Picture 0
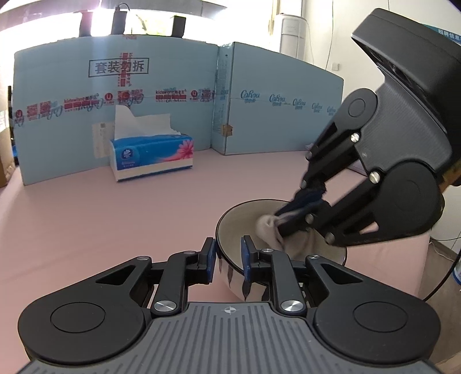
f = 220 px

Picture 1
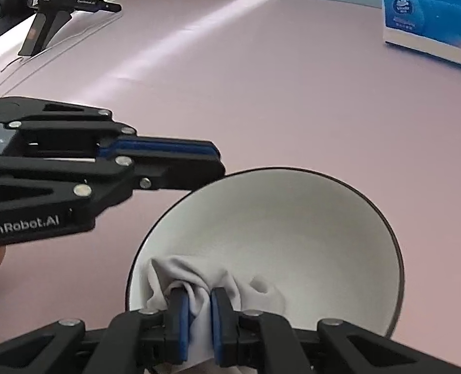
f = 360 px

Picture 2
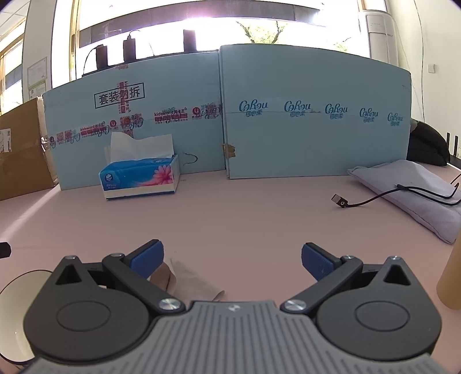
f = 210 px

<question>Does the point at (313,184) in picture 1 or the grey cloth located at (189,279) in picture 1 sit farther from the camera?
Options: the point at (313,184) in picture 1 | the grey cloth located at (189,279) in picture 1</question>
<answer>the point at (313,184) in picture 1</answer>
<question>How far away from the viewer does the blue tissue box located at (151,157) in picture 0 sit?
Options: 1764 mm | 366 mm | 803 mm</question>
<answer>366 mm</answer>
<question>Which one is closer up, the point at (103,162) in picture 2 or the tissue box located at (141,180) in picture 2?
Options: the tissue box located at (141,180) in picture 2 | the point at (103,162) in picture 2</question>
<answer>the tissue box located at (141,180) in picture 2</answer>
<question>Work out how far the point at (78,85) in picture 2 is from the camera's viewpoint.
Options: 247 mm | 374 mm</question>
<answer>374 mm</answer>
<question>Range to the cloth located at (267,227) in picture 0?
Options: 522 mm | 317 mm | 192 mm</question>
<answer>192 mm</answer>
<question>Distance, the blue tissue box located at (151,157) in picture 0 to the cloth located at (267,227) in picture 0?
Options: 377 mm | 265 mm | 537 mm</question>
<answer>265 mm</answer>
